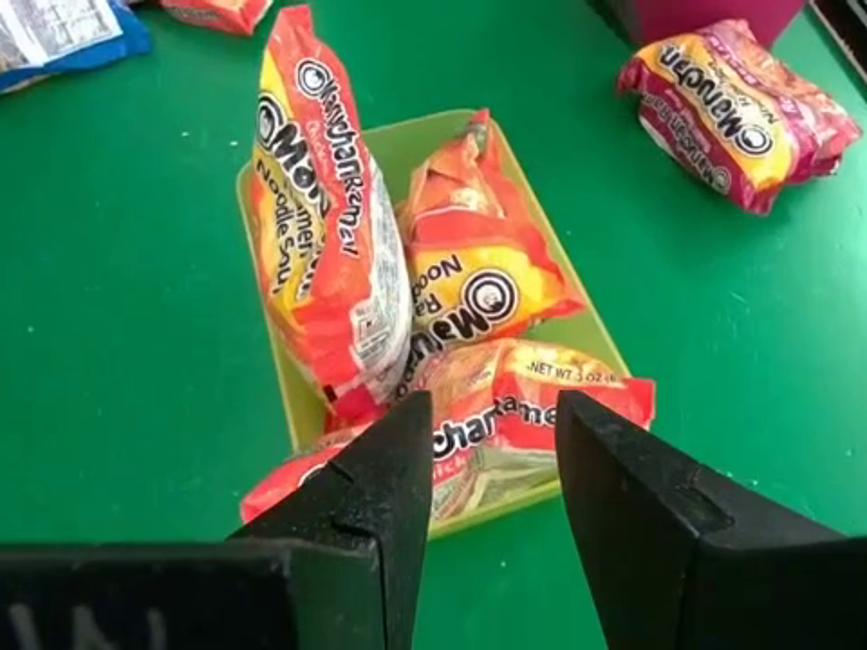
Is the separation between the blue Soy Sauce packet at (11,42) and the tool tip below 7 inches?
No.
